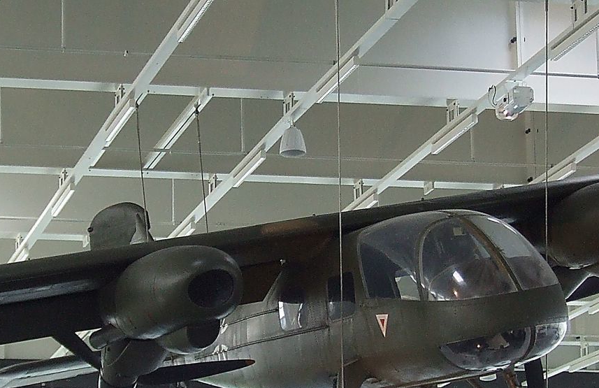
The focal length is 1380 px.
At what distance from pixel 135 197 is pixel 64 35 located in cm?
408

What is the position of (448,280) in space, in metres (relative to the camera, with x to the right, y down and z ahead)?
(0.73, 0.42, 6.76)

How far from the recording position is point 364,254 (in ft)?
23.7

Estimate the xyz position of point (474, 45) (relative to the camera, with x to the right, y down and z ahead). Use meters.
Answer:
(1.29, -1.09, 10.32)

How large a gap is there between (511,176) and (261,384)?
5.32 meters

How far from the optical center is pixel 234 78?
1036 centimetres

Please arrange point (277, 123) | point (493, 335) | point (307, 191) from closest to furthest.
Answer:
point (493, 335) < point (277, 123) < point (307, 191)

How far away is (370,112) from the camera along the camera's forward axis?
12.2 m

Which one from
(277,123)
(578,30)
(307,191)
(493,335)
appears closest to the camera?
(493,335)

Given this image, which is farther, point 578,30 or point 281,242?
point 578,30

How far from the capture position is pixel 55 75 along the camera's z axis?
9847mm

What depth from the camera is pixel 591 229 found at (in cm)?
767

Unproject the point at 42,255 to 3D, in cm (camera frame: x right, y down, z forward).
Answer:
(-300, 72, 1615)

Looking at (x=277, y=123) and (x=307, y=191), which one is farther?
(x=307, y=191)

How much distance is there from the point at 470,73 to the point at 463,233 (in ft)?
12.3

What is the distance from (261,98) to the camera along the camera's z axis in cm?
1090

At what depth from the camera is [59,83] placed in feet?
32.7

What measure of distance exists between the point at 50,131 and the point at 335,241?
4649 millimetres

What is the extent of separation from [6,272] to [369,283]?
186 cm

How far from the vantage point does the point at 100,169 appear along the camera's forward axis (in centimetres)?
1173

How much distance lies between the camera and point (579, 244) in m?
7.73

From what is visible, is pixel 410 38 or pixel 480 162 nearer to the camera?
pixel 410 38

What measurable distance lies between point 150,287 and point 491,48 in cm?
442
